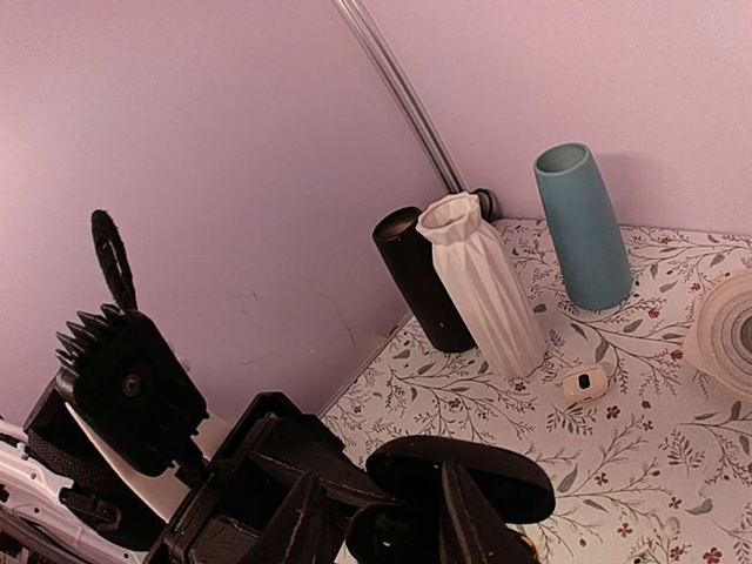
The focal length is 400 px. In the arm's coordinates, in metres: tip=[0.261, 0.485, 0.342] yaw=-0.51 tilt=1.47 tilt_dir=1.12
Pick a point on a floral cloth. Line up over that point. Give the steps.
Floral cloth: pixel (651, 452)
Going straight down, the gripper lands at: (408, 503)
Error right in the picture: about 0.119 m
Error up in the picture: about 0.119 m
Picture right, in the arm's axes = (cos(yaw), sin(yaw)) = (cos(-0.51), sin(-0.51)) = (0.873, -0.488)
Picture up, in the arm's axes = (-sin(yaw), cos(yaw)) = (0.488, 0.873)
Move = error right * picture right + error up * picture up = 0.119 * (0.873, -0.488) + 0.119 * (0.488, 0.873) = (0.162, 0.046) m
New position = tip + move = (0.261, 0.485) + (0.162, 0.046) = (0.423, 0.531) m
Length of the move = sqrt(0.162^2 + 0.046^2) = 0.168 m
Already lined up (within 0.02 m)? 0.168 >= 0.02, so no
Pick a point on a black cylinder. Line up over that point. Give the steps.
Black cylinder: pixel (405, 252)
Going straight down, the gripper lands at: (408, 503)
Error right in the picture: about -0.038 m
Error up in the picture: about 0.376 m
Picture right, in the arm's axes = (cos(yaw), sin(yaw)) = (cos(-0.51), sin(-0.51)) = (0.873, -0.488)
Picture up, in the arm's axes = (-sin(yaw), cos(yaw)) = (0.488, 0.873)
Move = error right * picture right + error up * picture up = -0.038 * (0.873, -0.488) + 0.376 * (0.488, 0.873) = (0.150, 0.347) m
New position = tip + move = (0.261, 0.485) + (0.150, 0.347) = (0.411, 0.832) m
Length of the move = sqrt(0.150^2 + 0.347^2) = 0.378 m
Already lined up (within 0.02 m)? 0.378 >= 0.02, so no
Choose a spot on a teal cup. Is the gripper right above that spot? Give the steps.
Teal cup: pixel (589, 243)
Going straight down, the gripper lands at: (408, 503)
Error right in the picture: about 0.163 m
Error up in the picture: about 0.328 m
Picture right, in the arm's axes = (cos(yaw), sin(yaw)) = (cos(-0.51), sin(-0.51)) = (0.873, -0.488)
Picture up, in the arm's axes = (-sin(yaw), cos(yaw)) = (0.488, 0.873)
Move = error right * picture right + error up * picture up = 0.163 * (0.873, -0.488) + 0.328 * (0.488, 0.873) = (0.302, 0.207) m
New position = tip + move = (0.261, 0.485) + (0.302, 0.207) = (0.563, 0.692) m
Length of the move = sqrt(0.302^2 + 0.207^2) = 0.366 m
Lined up (within 0.02 m)? 0.366 >= 0.02, so no
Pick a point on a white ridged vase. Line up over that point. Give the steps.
White ridged vase: pixel (474, 267)
Going straight down, the gripper lands at: (408, 503)
Error right in the picture: about 0.029 m
Error up in the picture: about 0.288 m
Picture right, in the arm's axes = (cos(yaw), sin(yaw)) = (cos(-0.51), sin(-0.51)) = (0.873, -0.488)
Picture up, in the arm's axes = (-sin(yaw), cos(yaw)) = (0.488, 0.873)
Move = error right * picture right + error up * picture up = 0.029 * (0.873, -0.488) + 0.288 * (0.488, 0.873) = (0.166, 0.237) m
New position = tip + move = (0.261, 0.485) + (0.166, 0.237) = (0.427, 0.722) m
Length of the move = sqrt(0.166^2 + 0.237^2) = 0.289 m
Already lined up (within 0.02 m)? 0.289 >= 0.02, so no
